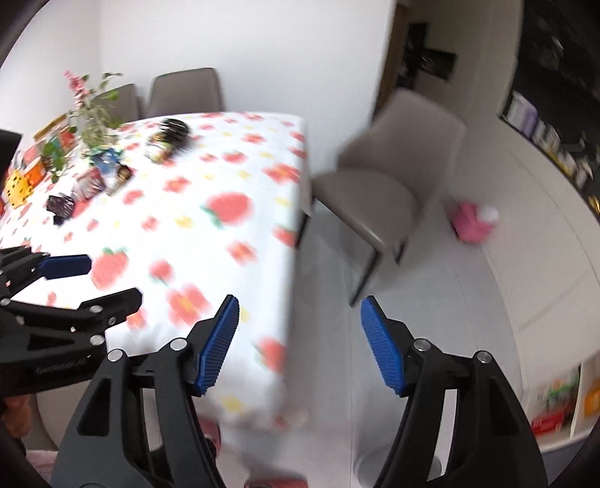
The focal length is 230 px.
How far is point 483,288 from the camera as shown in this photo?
1.162 m

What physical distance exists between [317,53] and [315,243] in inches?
41.19

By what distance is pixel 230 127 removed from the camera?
1.903 ft

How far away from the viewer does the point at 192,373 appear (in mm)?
63

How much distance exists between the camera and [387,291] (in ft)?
3.690

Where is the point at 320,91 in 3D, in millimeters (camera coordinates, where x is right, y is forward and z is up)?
(110, 1032, 793)

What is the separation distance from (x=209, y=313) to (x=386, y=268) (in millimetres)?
1144

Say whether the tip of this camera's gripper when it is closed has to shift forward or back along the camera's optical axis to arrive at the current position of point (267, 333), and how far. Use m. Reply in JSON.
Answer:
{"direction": "forward", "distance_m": 0.106}

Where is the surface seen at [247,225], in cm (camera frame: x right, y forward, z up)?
(-7.7, 33.7, 2.4)

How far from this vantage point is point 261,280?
27.9cm

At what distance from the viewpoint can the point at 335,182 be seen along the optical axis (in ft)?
3.106

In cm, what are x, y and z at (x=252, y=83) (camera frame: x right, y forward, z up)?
(-24.8, 100.1, 83.4)

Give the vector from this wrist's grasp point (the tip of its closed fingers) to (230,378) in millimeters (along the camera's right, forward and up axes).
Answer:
(-70, 68, -102)

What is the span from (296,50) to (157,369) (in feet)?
4.177

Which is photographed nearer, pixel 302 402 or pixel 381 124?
pixel 302 402

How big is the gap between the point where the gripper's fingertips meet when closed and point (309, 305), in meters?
0.963

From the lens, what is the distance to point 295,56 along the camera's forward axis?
2.909ft

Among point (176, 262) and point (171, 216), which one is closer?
point (176, 262)

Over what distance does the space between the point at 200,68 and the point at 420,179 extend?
1256 millimetres

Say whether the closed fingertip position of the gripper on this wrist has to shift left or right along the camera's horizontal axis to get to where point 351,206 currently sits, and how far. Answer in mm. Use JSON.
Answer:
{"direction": "right", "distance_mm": 198}

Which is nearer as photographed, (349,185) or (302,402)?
(302,402)

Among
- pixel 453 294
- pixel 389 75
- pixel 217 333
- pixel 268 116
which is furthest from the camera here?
pixel 389 75

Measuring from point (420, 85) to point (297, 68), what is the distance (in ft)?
8.055

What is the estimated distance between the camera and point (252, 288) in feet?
0.887

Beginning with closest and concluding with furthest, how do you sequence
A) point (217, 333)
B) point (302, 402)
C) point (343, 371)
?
point (217, 333) < point (302, 402) < point (343, 371)

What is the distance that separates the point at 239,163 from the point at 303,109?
88.4cm

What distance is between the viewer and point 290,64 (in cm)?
92.0
